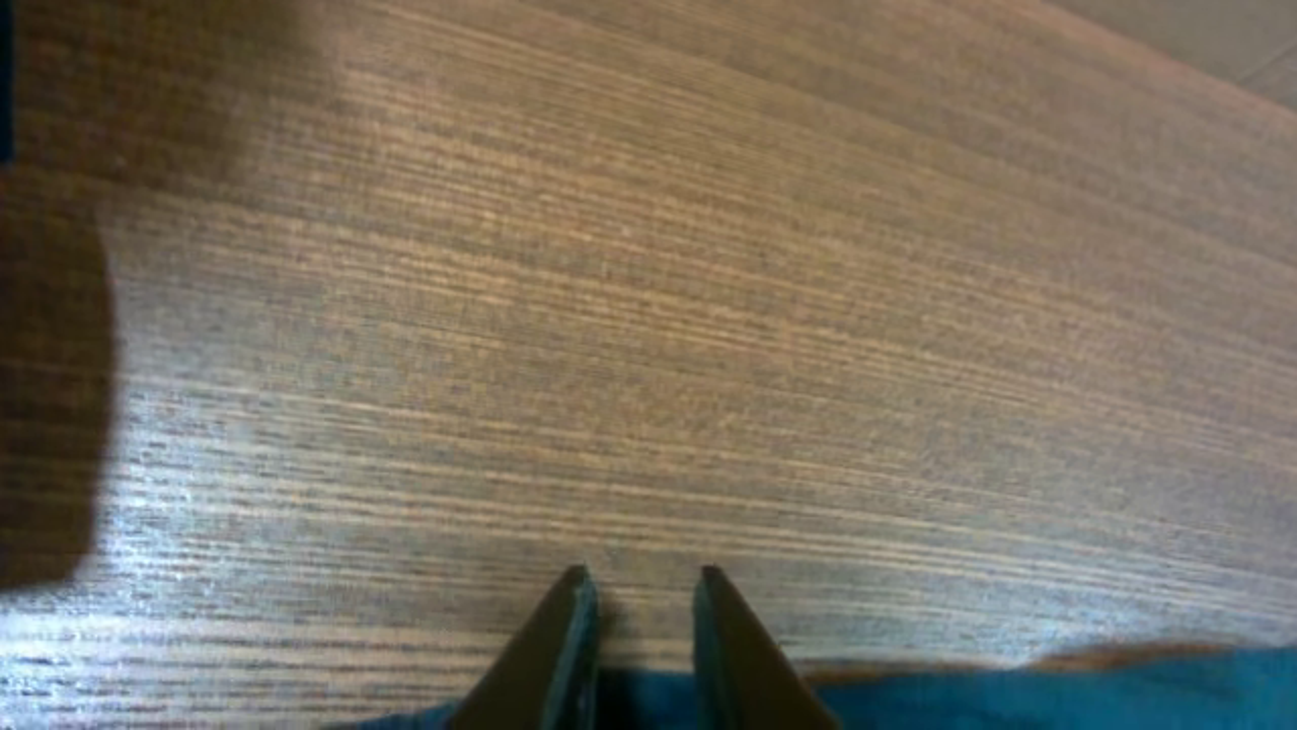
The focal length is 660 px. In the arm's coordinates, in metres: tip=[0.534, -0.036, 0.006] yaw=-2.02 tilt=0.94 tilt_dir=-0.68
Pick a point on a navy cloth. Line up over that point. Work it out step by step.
Navy cloth: at (1223, 690)
Where the gripper would land: (614, 609)
Offset right in the picture ≈ 0.138 m
Offset up in the picture ≈ -0.011 m
Picture right, in the arm's axes = (cos(yaw), sin(yaw)) = (cos(-2.02), sin(-2.02)) = (-0.434, -0.901)
Picture up, in the arm's axes = (-sin(yaw), cos(yaw)) = (0.901, -0.434)
Move = offset right × picture right + offset up × picture up = 0.138 × (-0.434, -0.901) + (-0.011) × (0.901, -0.434) = (-0.070, -0.120) m
Target = tip + move = (0.534, -0.036) + (-0.070, -0.120) = (0.464, -0.156) m
Length of the move = √((-0.070)² + (-0.120)²) = 0.139 m
Lined up already (within 0.02 m)? 0.139 ≥ 0.02, so no
